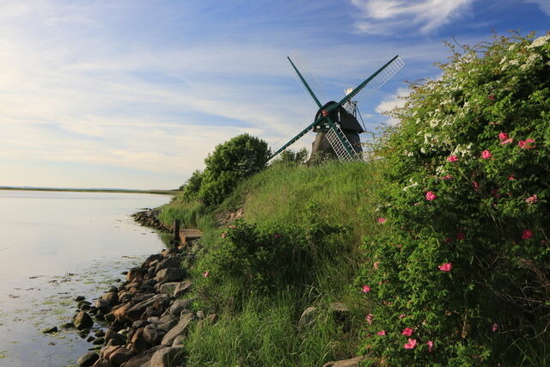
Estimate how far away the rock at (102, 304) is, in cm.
916.4
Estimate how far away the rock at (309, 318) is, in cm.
503.5
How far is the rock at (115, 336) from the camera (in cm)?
710.2
